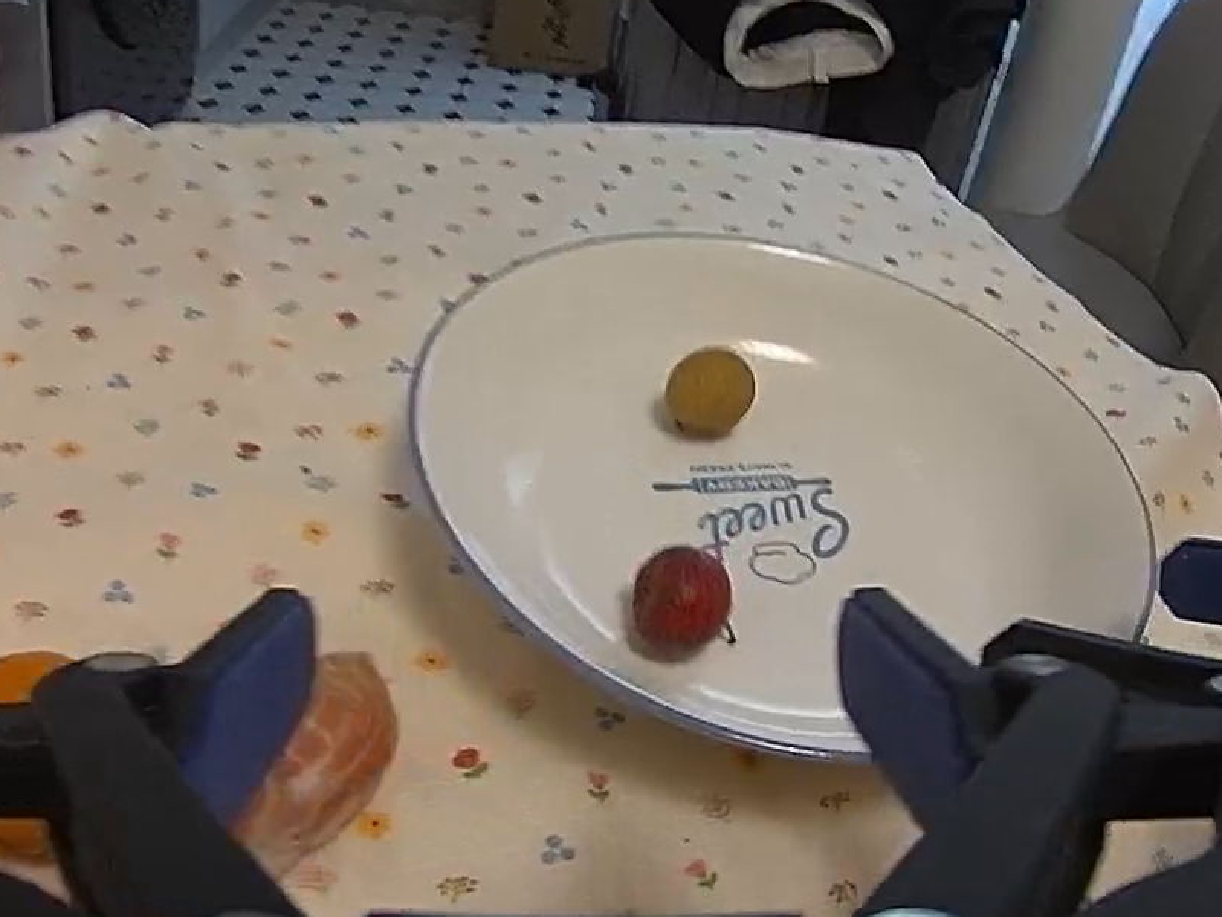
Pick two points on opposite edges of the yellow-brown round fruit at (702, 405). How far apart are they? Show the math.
Real size ≈ 2.9 cm
Opposite edges: (686, 438), (730, 349)
Apparent size = √((730 − 686)² + (438 − 349)²) = 99 px
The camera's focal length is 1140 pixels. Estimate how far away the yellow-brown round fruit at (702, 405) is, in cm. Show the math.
Depth = focal length × real size / apparent size = 1140 × 2.9 / 99 = 33.4 cm
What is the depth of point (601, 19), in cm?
245.1
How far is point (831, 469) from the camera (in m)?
0.341
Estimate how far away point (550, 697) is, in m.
0.262
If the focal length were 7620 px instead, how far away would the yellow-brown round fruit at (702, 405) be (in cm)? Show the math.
Depth = focal length × real size / apparent size = 7620 × 2.9 / 99 = 223.2 cm
